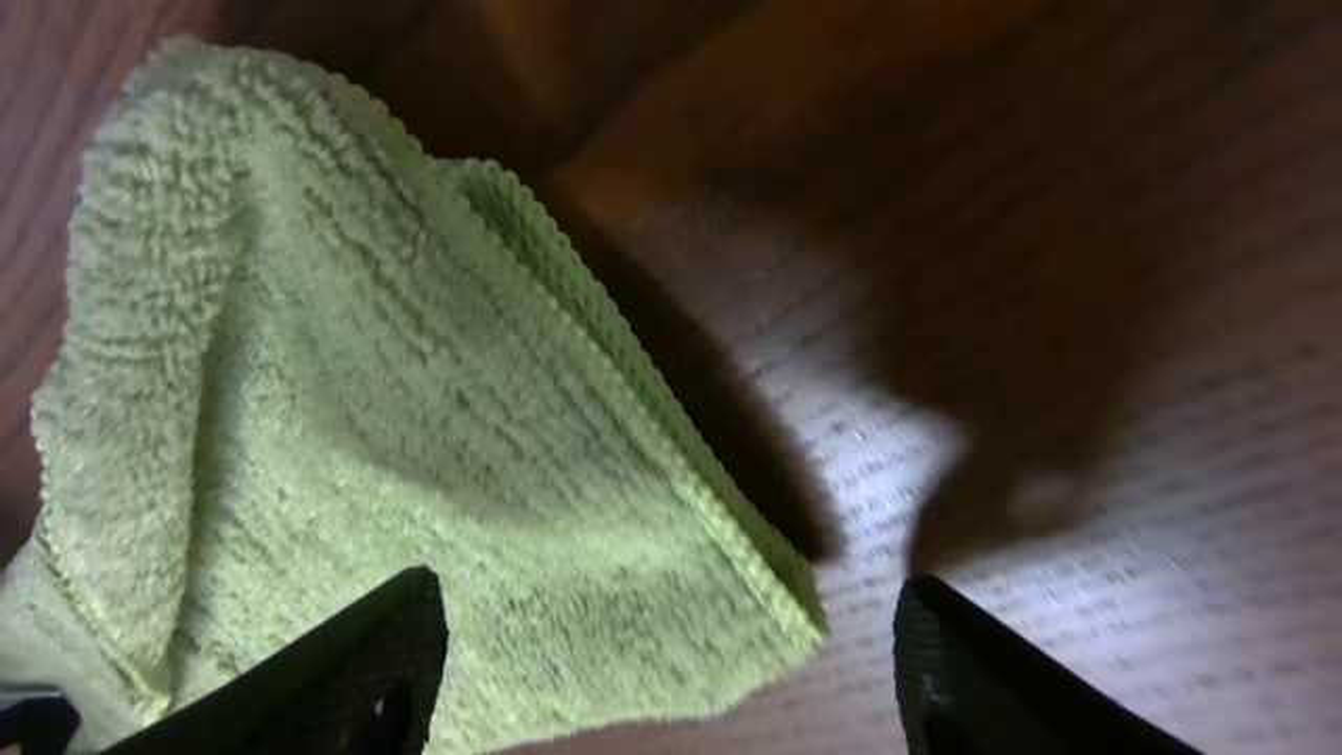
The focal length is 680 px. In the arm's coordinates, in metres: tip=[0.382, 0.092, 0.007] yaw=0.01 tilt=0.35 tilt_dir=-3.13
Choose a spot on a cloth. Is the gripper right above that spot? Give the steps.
Cloth: at (277, 485)
Where the gripper would land: (686, 580)
Gap right in the image ≈ -0.082 m
Gap up in the image ≈ -0.001 m
Image right, in the arm's axes = (cos(yaw), sin(yaw)) = (cos(0.01), sin(0.01)) = (1.000, 0.010)
Image up, in the arm's axes = (-sin(yaw), cos(yaw)) = (-0.010, 1.000)
Move = gap right × image right + gap up × image up = -0.082 × (1.000, 0.010) + (-0.001) × (-0.010, 1.000) = (-0.082, -0.002) m
Goal = tip + move = (0.382, 0.092) + (-0.082, -0.002) = (0.300, 0.090) m
Distance to move = √((-0.082)² + (-0.002)²) = 0.082 m
Lined up (within 0.02 m)? 0.082 ≥ 0.02, so no
